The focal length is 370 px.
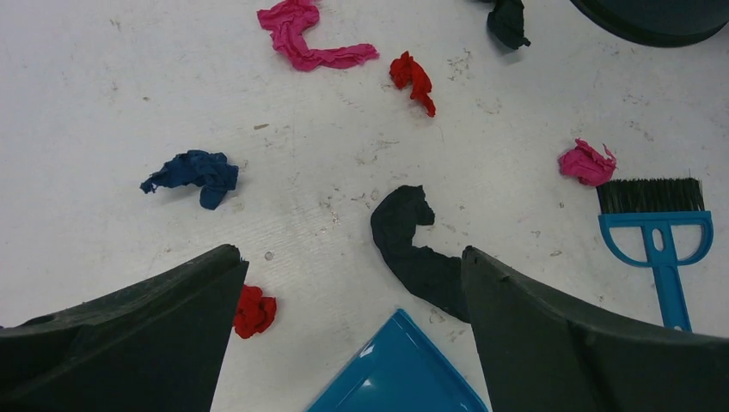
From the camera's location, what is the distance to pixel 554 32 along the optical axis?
37.2 cm

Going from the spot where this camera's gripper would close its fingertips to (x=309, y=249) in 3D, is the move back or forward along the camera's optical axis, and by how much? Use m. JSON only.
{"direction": "forward", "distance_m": 0.150}

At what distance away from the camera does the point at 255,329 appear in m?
0.268

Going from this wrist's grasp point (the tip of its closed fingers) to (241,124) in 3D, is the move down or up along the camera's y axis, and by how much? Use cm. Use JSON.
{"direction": "up", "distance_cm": 8.9}

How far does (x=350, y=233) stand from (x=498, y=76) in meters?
0.207

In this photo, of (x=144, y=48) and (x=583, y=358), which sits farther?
(x=144, y=48)

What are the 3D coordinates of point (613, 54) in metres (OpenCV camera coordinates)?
(0.256, -0.159, 0.374)

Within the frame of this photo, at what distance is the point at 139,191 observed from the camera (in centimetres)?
29.3

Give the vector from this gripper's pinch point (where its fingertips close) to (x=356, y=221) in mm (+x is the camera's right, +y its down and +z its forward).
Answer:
(0, -8, 159)

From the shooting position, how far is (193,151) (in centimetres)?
28.5

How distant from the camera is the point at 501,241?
1.050 ft

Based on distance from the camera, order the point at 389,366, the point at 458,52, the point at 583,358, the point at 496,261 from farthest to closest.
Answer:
the point at 458,52 → the point at 389,366 → the point at 496,261 → the point at 583,358

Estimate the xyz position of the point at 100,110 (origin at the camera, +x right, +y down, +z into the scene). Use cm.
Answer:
(-21.5, -8.3, 30.2)

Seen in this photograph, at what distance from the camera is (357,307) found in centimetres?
29.5

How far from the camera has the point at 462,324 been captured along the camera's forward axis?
0.302m

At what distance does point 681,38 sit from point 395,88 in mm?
305

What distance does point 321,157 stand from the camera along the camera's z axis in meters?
0.317

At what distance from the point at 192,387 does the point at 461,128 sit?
296 mm

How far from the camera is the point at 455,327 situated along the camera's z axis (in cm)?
30.1

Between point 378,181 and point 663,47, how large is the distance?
1.115 feet

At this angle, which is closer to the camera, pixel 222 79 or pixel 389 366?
pixel 389 366

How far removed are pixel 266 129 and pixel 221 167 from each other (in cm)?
5.9

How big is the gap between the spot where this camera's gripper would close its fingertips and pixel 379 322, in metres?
0.163

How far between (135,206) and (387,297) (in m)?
0.212

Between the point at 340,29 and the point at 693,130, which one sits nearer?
the point at 340,29

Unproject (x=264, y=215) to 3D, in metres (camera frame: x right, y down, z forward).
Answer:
(-0.079, 0.004, 0.301)

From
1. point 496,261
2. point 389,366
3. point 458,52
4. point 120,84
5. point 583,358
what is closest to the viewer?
point 583,358
